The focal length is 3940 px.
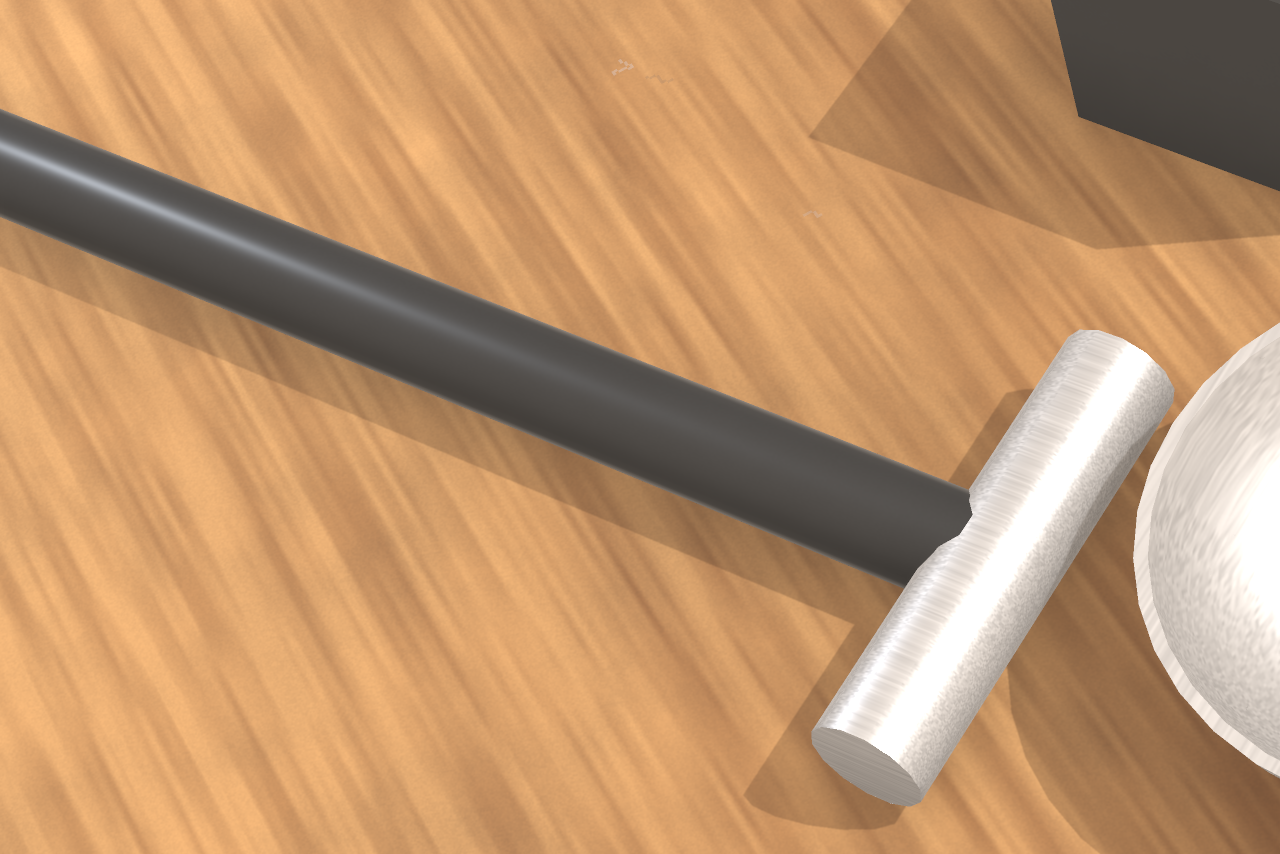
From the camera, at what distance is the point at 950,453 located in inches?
34.55

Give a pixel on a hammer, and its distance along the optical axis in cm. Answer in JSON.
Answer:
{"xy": [670, 434], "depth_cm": 86.9}

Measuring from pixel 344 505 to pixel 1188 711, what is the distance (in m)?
0.206

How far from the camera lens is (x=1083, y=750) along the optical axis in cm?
82.6

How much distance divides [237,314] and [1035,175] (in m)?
0.192

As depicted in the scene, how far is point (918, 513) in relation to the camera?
83.9 cm

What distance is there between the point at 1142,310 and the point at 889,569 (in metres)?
0.093

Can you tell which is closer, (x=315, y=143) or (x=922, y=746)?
(x=922, y=746)

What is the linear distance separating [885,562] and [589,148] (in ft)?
0.525

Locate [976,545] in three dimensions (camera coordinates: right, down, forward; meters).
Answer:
(0.071, 0.025, 0.830)

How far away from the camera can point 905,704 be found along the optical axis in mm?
813

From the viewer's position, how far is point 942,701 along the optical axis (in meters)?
0.816

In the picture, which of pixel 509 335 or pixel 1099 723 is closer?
pixel 1099 723

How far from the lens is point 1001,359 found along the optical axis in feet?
2.916

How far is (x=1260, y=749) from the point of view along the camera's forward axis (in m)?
0.775

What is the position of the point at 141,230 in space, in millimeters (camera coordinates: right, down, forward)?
(-119, -47, 942)

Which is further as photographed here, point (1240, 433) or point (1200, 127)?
point (1200, 127)

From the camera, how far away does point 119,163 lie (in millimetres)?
956
